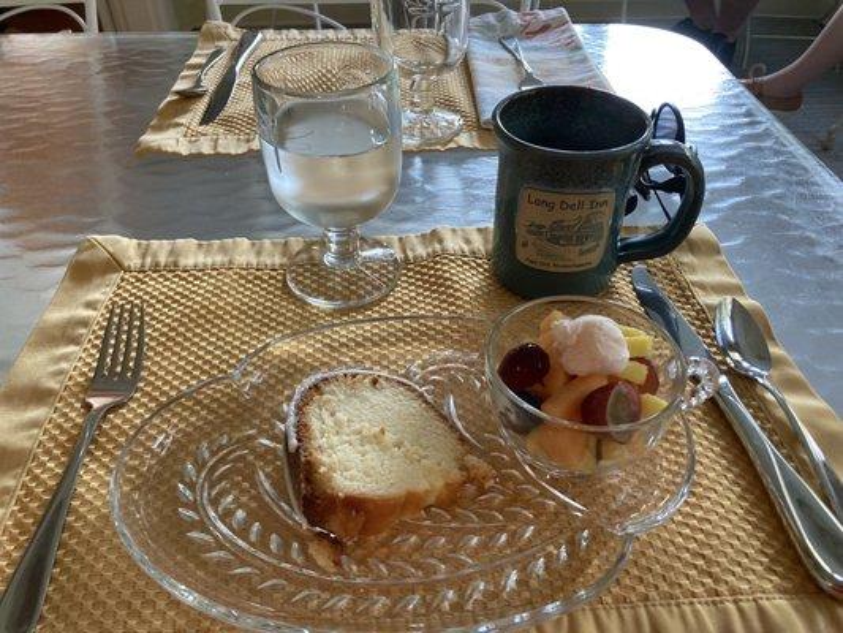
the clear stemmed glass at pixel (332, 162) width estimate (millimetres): 73
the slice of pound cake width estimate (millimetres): 77
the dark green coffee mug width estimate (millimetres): 114
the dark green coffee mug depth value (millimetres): 624
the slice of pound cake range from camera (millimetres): 573
